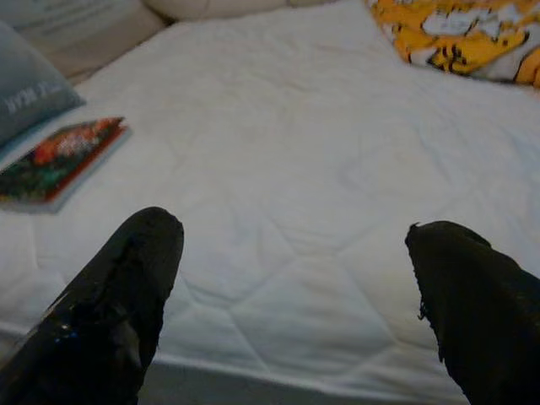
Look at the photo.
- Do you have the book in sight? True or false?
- True
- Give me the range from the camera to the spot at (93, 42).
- ~0.912 metres
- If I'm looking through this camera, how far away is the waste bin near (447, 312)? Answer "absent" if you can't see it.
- absent
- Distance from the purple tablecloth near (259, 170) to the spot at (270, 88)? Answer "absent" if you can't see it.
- absent
